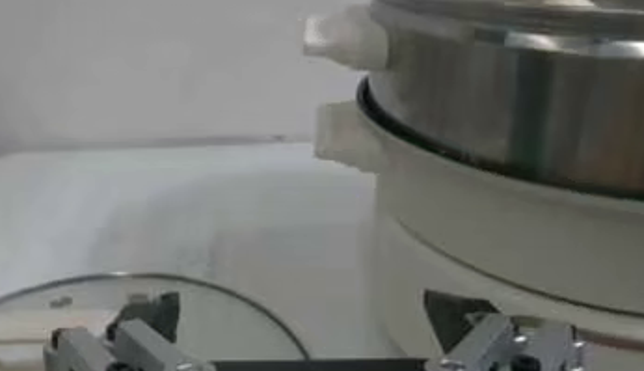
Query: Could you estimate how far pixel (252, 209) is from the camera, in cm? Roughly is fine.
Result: about 57 cm
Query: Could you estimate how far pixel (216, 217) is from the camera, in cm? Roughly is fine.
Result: about 56 cm
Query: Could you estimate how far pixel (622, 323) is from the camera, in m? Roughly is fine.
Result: about 0.28 m
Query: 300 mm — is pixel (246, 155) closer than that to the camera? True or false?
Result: false
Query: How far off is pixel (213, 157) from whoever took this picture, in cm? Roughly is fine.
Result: about 68 cm
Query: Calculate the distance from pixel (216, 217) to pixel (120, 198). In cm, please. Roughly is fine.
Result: about 11 cm
